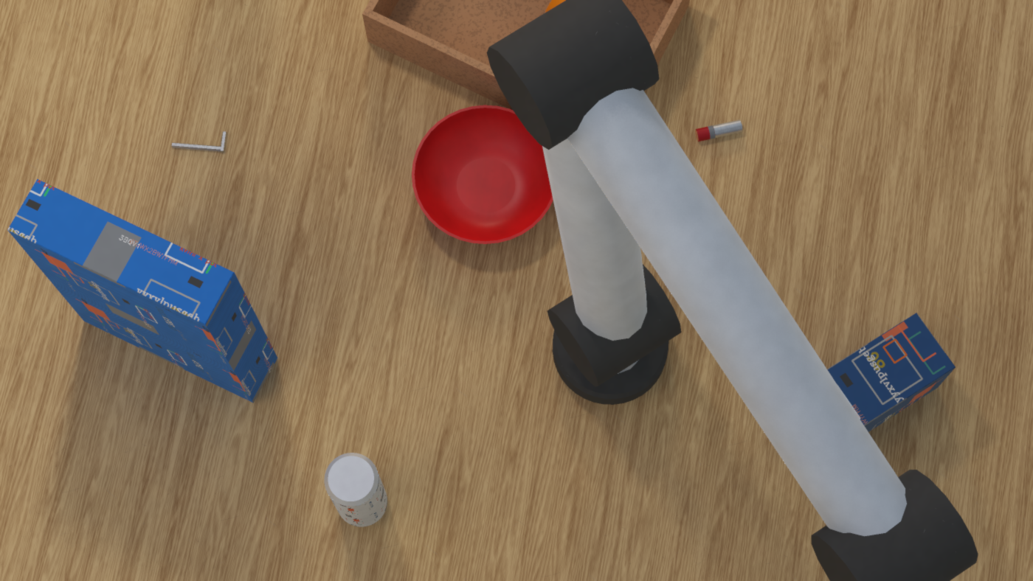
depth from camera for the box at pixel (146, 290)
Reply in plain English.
From the viewpoint of this photo, the box at pixel (146, 290) is 1.77 m away.

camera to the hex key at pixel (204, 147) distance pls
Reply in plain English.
From the viewpoint of this photo, the hex key at pixel (204, 147) is 2.14 m away.

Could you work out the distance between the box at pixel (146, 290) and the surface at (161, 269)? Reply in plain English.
Straight-line distance, the box at pixel (146, 290) to the surface at (161, 269): 0.02 m.

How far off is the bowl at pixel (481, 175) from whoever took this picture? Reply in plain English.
The bowl at pixel (481, 175) lies at roughly 2.13 m from the camera.

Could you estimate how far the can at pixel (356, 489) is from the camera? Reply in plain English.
As far as I can tell, the can at pixel (356, 489) is 1.90 m from the camera.

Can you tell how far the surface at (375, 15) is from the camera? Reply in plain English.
The image puts the surface at (375, 15) at a depth of 2.11 m.

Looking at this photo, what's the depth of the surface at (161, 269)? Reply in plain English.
In camera coordinates, the surface at (161, 269) has a depth of 1.77 m.

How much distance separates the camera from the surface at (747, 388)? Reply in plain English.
The camera depth at the surface at (747, 388) is 1.56 m.

